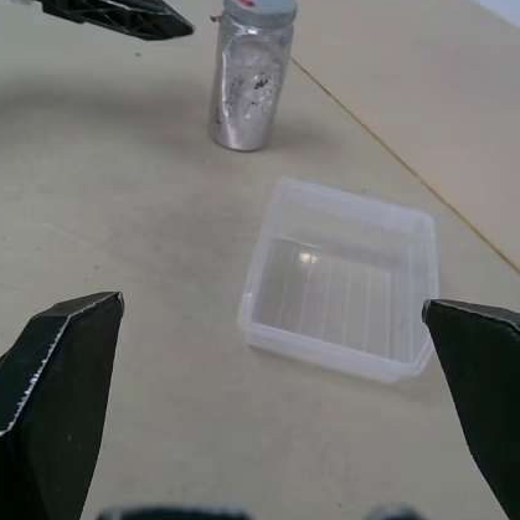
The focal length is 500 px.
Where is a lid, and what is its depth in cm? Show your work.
Location: (260, 5)
Edge pixels: (224, 5), (297, 5)
Size in the image = 297 - 224 = 73 px
Actual size: about 4.8 cm
Depth = focal length * actual size / size in the image = 500 * 4.8 / 73 = 32.9 cm
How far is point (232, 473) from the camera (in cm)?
22.1
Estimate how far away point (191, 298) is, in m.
0.284
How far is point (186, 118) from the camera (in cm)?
40.7
